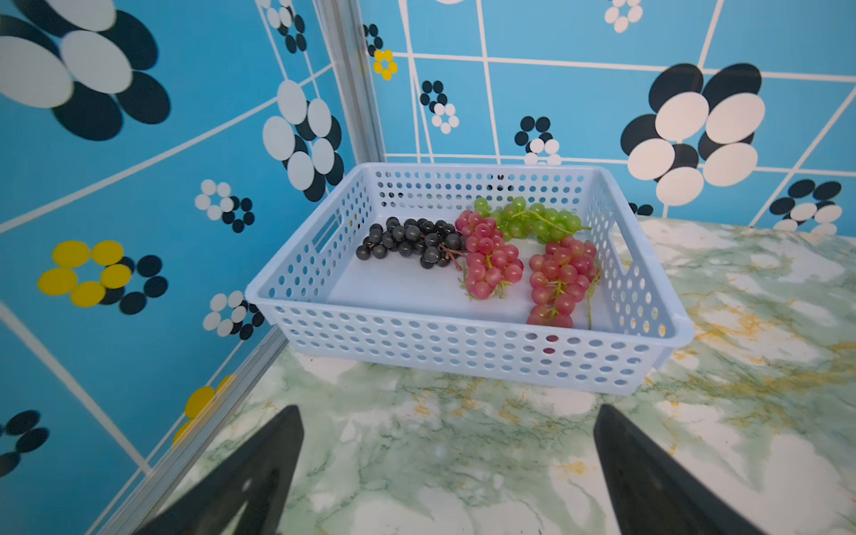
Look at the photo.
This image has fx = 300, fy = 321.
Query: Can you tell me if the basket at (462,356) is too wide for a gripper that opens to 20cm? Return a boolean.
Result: true
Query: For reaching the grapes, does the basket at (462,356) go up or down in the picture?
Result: up
